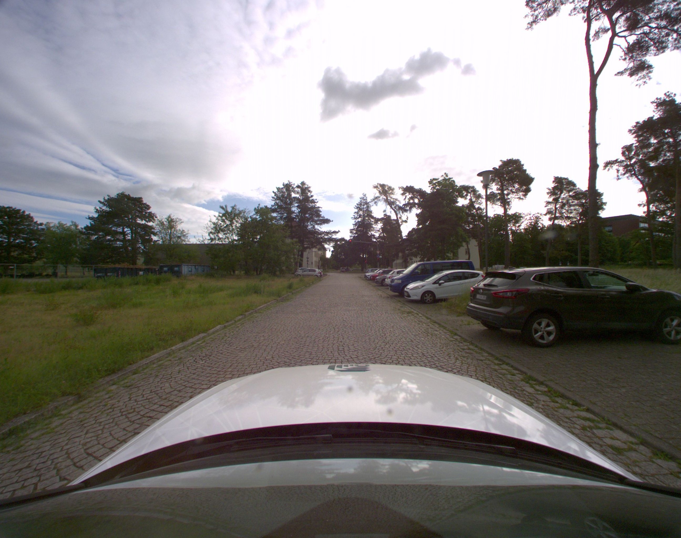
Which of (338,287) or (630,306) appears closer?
(630,306)

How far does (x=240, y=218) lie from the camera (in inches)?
1327

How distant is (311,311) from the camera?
9102 mm

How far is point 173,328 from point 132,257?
65269 mm

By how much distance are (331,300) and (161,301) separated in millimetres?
7529

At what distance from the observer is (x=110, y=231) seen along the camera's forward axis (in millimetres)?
52617

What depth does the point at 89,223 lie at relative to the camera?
164 ft

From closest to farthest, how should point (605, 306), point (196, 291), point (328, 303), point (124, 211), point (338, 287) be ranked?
point (605, 306) < point (328, 303) < point (196, 291) < point (338, 287) < point (124, 211)

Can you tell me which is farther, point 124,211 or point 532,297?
point 124,211

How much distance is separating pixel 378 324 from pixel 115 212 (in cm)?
6928

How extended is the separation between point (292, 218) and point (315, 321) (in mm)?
48468

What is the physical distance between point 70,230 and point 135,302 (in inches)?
2835

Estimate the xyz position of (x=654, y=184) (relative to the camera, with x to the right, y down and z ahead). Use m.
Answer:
(40.05, -10.70, 33.04)

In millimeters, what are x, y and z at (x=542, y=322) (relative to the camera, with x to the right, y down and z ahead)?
(3937, 1084, 5083)

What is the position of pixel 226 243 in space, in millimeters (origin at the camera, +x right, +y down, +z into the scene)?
(-17642, -3520, 37701)

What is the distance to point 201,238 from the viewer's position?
109 feet

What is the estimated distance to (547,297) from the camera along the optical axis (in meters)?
5.09

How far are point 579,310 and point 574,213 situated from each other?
234 feet

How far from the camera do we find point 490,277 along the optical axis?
238 inches

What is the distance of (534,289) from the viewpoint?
509 cm

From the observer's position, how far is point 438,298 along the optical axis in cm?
1155

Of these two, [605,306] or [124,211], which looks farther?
[124,211]

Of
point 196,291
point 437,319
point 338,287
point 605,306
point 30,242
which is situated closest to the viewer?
point 605,306
